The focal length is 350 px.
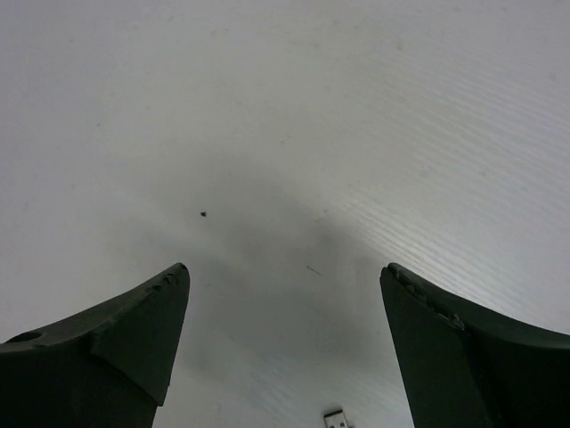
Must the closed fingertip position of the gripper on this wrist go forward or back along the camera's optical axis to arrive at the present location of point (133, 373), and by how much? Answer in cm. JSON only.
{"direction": "back", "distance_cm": 5.5}

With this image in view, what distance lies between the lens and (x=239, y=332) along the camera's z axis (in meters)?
0.21

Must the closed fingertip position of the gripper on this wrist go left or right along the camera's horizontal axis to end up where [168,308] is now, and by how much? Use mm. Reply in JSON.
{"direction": "left", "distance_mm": 38}

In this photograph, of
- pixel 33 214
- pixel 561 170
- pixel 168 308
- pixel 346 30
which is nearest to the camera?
pixel 168 308

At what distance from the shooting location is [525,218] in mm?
193

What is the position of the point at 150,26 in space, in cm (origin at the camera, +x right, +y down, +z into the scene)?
(-9.4, -13.4, 24.0)

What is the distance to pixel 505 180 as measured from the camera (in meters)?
0.20

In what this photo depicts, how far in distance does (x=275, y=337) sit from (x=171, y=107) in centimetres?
16.4

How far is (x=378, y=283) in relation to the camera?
0.20m

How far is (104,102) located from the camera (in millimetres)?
240

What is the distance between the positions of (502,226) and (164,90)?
0.750ft

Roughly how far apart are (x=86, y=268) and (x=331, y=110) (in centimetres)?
19.2

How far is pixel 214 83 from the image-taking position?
0.752 feet

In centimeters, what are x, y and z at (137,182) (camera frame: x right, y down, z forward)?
(-9.8, -2.4, 23.2)

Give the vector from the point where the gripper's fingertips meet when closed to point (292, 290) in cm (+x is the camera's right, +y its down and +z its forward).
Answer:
(0.7, 2.0, 6.2)

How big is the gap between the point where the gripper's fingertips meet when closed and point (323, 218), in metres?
0.07

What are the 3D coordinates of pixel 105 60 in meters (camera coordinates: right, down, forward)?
(-0.126, -0.111, 0.243)

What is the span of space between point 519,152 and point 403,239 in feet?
0.27

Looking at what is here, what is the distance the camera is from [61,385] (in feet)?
0.21

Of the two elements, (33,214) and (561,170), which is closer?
(561,170)

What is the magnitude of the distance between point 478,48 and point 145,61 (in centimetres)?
21.6

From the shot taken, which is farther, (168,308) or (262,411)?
(262,411)

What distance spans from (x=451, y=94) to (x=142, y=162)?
201 millimetres

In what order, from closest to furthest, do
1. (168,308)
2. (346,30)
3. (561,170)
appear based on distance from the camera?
(168,308), (561,170), (346,30)

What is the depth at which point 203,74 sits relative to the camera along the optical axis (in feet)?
0.76

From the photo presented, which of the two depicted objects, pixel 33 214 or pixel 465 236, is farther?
pixel 33 214

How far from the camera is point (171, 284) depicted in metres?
0.12
